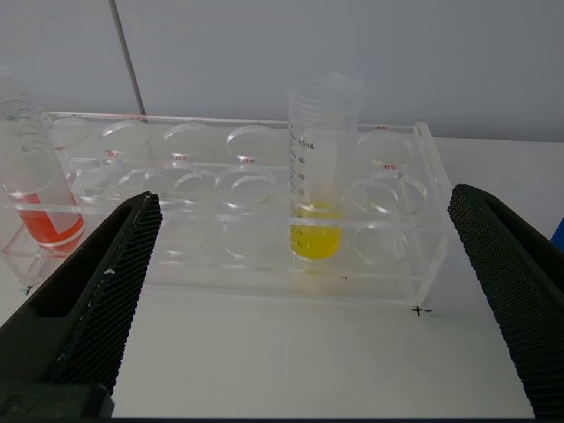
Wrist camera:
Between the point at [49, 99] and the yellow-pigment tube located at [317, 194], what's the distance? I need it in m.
Looks like 0.308 m.
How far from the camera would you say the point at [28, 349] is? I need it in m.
0.067 m.
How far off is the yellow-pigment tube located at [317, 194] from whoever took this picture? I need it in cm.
Roughly 17.4 cm.
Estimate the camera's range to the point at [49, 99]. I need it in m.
Looks like 0.352 m.
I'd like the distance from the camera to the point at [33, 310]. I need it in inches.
Approximately 3.0 in.
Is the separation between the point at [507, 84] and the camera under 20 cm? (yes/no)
no
